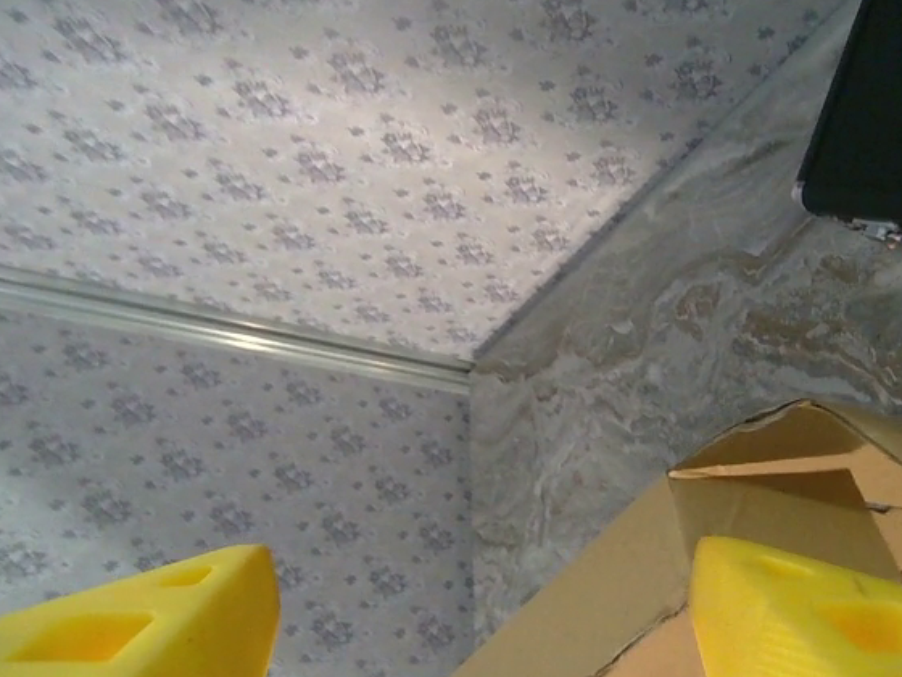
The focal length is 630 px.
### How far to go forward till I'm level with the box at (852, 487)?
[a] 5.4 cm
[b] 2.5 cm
[a] 5.4 cm

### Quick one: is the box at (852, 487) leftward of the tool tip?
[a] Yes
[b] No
[b] No

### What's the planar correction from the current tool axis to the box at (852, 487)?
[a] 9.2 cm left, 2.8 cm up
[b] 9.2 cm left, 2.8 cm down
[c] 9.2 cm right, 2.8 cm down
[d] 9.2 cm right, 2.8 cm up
[c] 9.2 cm right, 2.8 cm down

